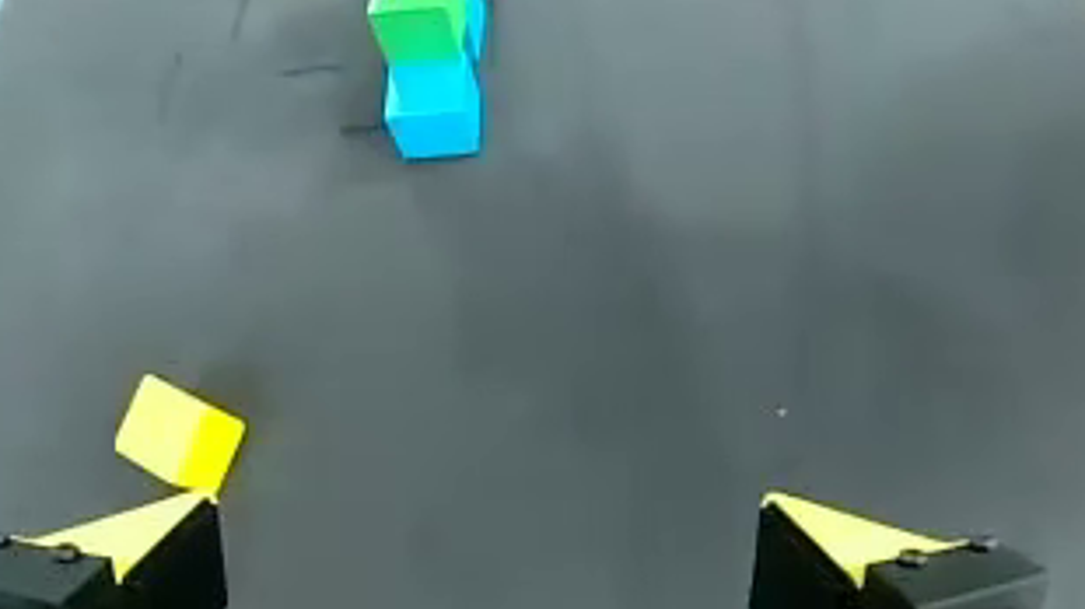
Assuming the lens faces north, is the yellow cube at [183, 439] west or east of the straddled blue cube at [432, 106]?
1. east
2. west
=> 2. west
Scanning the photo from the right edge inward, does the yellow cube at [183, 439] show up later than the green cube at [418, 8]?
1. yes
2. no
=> 1. yes
